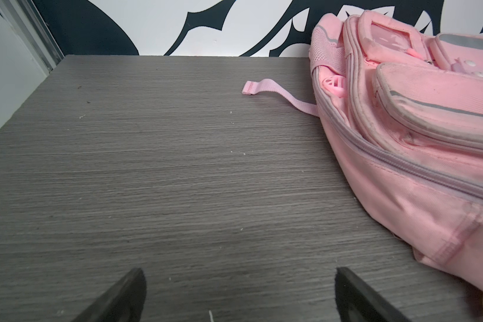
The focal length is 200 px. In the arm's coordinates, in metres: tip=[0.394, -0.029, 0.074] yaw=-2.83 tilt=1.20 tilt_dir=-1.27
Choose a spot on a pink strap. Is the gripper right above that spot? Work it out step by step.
Pink strap: pixel (267, 84)
Where the gripper would land: (231, 307)
Error right in the picture ~ 0.050 m
Error up in the picture ~ 0.261 m
Picture right, in the arm's axes = (cos(yaw), sin(yaw)) = (cos(-2.83), sin(-2.83)) = (-0.952, -0.307)
Picture up, in the arm's axes = (-sin(yaw), cos(yaw)) = (0.307, -0.952)
Move = error right * picture right + error up * picture up = 0.050 * (-0.952, -0.307) + 0.261 * (0.307, -0.952) = (0.033, -0.264) m
Goal = tip + move = (0.394, -0.029) + (0.033, -0.264) = (0.427, -0.293) m
Length of the move = sqrt(0.033**2 + (-0.264)**2) = 0.266 m
Lined up (within 0.02 m)? 0.266 >= 0.02, so no
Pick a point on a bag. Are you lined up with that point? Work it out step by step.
Bag: pixel (413, 108)
Where the gripper would land: (231, 307)
Error right in the picture ~ 0.157 m
Error up in the picture ~ 0.126 m
Picture right, in the arm's axes = (cos(yaw), sin(yaw)) = (cos(-2.83), sin(-2.83)) = (-0.952, -0.307)
Picture up, in the arm's axes = (-sin(yaw), cos(yaw)) = (0.307, -0.952)
Move = error right * picture right + error up * picture up = 0.157 * (-0.952, -0.307) + 0.126 * (0.307, -0.952) = (-0.111, -0.168) m
Goal = tip + move = (0.394, -0.029) + (-0.111, -0.168) = (0.283, -0.197) m
Length of the move = sqrt((-0.111)**2 + (-0.168)**2) = 0.201 m
Lined up (within 0.02 m)? 0.201 >= 0.02, so no
